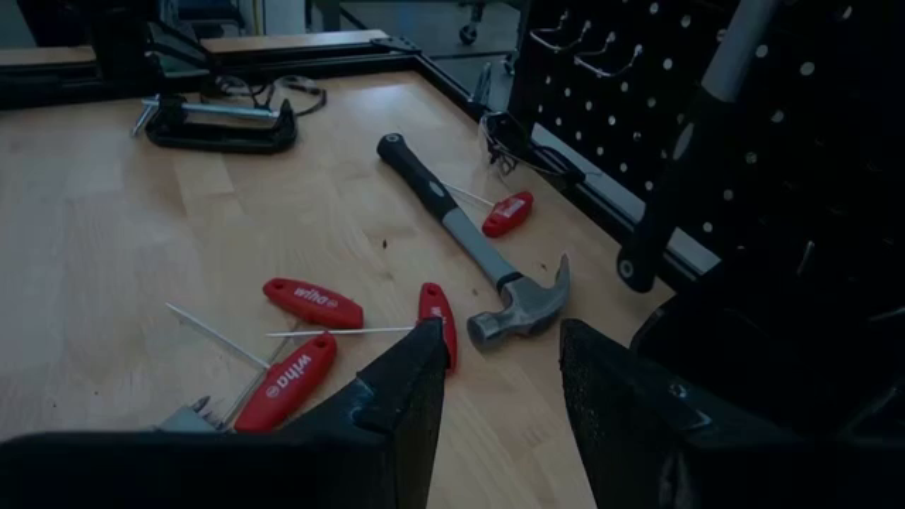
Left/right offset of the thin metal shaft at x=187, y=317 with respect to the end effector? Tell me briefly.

Best guess: 197 millimeters to the left.

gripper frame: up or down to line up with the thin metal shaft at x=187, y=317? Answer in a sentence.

It's down in the gripper's frame.

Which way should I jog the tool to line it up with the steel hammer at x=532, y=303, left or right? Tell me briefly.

My answer: right.

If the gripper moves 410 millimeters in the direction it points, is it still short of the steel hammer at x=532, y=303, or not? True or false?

False

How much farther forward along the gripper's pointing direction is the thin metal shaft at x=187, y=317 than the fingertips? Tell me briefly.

184 millimeters ahead.

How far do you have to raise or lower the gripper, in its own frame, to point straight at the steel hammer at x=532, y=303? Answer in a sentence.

You'd move 95 millimeters down.

